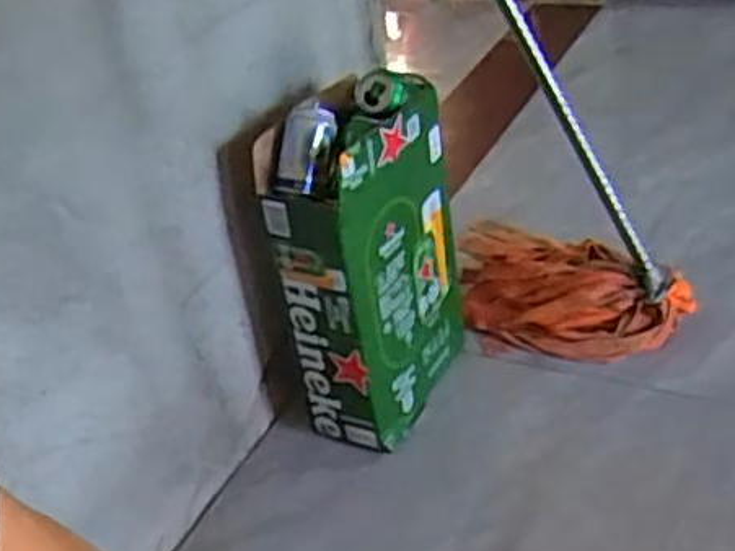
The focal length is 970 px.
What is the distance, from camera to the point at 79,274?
41.90 inches

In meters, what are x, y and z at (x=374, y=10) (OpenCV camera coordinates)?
(0.011, -0.426, 1.540)

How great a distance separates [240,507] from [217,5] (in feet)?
2.239

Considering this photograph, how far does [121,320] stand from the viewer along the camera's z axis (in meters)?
1.139

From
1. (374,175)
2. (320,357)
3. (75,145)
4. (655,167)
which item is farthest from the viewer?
(655,167)

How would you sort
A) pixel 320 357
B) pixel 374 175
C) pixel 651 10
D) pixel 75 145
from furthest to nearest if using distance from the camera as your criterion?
pixel 651 10 → pixel 320 357 → pixel 374 175 → pixel 75 145

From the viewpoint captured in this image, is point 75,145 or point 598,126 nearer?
point 75,145

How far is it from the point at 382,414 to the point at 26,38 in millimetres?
679

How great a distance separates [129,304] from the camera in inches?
45.17

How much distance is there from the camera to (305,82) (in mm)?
1356

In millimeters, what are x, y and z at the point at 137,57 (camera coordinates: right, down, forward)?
(-249, -238, 1061)

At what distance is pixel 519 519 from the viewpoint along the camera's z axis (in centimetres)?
127.7

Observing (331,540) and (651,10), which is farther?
(651,10)

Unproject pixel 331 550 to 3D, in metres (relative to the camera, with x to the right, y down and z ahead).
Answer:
(-0.046, 0.362, 1.310)

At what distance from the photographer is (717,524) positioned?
4.001ft

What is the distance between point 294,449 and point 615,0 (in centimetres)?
188.5

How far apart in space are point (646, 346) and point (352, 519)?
511mm

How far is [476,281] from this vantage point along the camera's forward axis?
1.642 metres

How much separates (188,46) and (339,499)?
0.635 meters

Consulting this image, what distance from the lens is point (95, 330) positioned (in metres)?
1.109

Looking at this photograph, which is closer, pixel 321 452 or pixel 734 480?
pixel 734 480

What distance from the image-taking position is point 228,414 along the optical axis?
4.516 ft

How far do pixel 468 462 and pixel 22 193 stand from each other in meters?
0.704
